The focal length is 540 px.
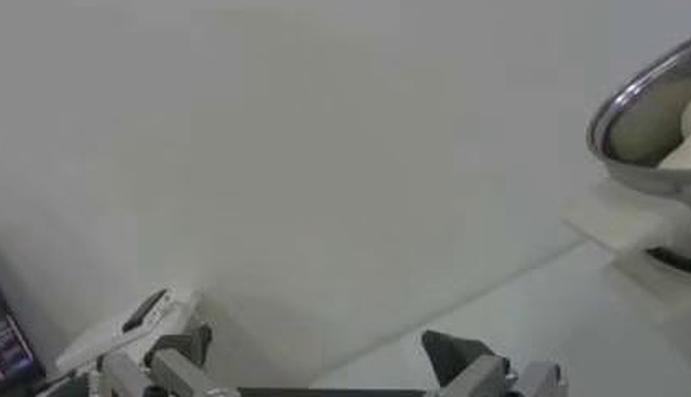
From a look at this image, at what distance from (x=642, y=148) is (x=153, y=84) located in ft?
1.755

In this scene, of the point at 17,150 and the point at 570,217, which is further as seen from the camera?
the point at 17,150

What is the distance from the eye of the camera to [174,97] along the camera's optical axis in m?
0.671

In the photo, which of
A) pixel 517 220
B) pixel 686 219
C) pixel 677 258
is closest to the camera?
pixel 686 219

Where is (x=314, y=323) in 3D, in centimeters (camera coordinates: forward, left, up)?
(73.8, 4.4, -17.2)

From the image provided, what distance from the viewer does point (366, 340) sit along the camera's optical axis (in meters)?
0.739

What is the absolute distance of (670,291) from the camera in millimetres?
355

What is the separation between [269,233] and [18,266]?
377 millimetres

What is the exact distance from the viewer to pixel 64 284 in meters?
0.743

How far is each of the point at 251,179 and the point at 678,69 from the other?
46.0cm

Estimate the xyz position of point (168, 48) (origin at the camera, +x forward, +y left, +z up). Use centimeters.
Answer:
(65.7, 22.0, 18.6)

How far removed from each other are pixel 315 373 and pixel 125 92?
0.457m

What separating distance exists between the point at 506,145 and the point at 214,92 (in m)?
0.363

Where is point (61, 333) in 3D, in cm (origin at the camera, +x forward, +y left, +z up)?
(76.4, 42.3, -20.1)

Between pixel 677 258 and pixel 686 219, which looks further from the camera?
pixel 677 258

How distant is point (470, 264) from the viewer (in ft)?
2.330

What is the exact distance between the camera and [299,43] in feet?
2.135

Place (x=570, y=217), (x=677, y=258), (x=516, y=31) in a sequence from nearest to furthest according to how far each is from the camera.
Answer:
(x=677, y=258) < (x=570, y=217) < (x=516, y=31)

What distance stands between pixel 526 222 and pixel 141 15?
53.9cm

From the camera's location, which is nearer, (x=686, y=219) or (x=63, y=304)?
(x=686, y=219)

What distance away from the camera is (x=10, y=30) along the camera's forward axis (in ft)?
2.155

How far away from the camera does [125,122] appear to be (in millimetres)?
681

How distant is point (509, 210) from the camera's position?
27.32 inches
